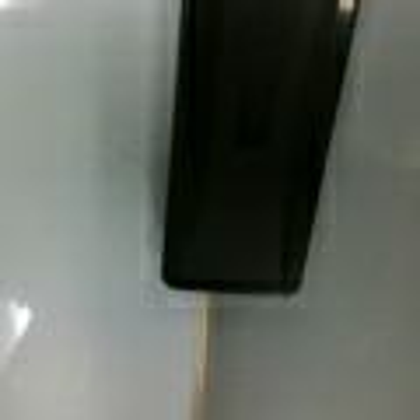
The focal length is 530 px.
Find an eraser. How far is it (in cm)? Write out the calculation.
Position in the image: (250, 148)
Endpoints: (171, 137), (328, 150)
Size in the image = √((328 − 171)² + (150 − 137)²) = 158 px
Real size ≈ 4.8 cm
Depth = focal length × real size / size in the image = 530 × 4.8 / 158 = 16.1 cm
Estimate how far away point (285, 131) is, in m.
0.16
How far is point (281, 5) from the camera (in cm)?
14.6
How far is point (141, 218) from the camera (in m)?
0.20
